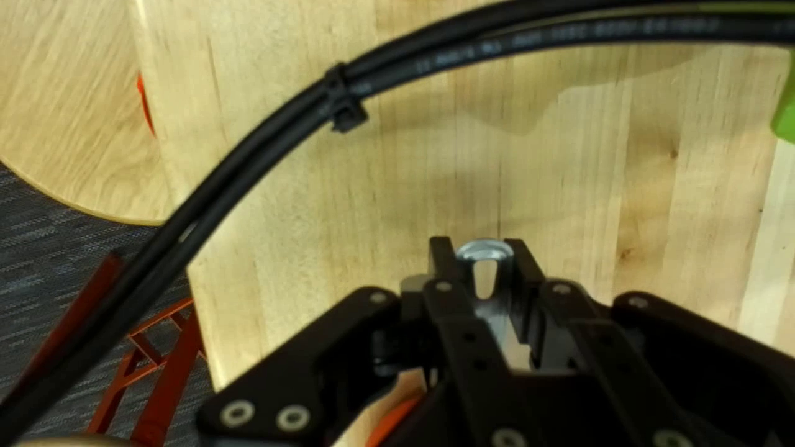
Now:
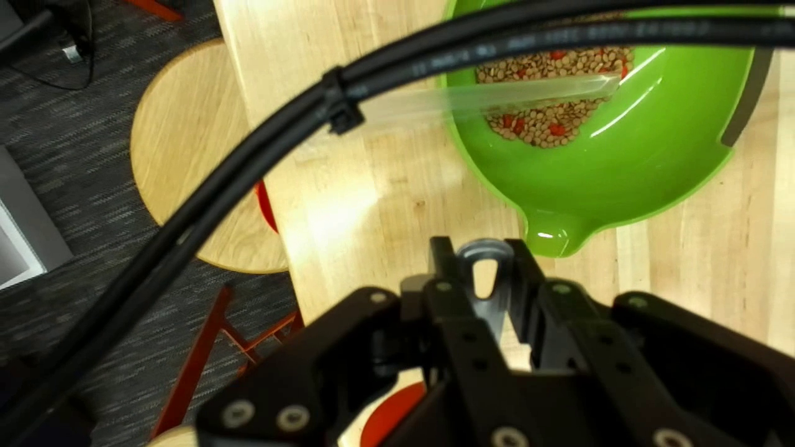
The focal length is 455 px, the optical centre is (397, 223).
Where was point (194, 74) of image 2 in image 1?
out of view
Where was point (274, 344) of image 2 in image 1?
[172, 329]
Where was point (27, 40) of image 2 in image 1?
out of view
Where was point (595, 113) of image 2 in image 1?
out of view
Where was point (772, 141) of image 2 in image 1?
out of view
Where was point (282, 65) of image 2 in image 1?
out of view
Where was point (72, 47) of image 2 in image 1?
out of view
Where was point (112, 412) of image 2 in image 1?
out of view
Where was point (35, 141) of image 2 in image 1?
out of view
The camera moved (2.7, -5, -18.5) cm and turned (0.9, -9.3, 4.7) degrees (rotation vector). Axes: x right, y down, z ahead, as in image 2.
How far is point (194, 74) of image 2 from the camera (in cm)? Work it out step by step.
Match in image 1: out of view, so can't triangulate
Estimated depth ≈ 61.9 cm
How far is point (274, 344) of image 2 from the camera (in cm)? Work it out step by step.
Match in image 1: (172, 329)
Lens distortion: small
Without the rotation = (172, 329) rotated by (-0.9, 9.3, -4.7) degrees = (266, 344)
Parallax in x = 266 - 274 = -8 px, too small to triangulate
Estimated depth ≈ 143.9 cm
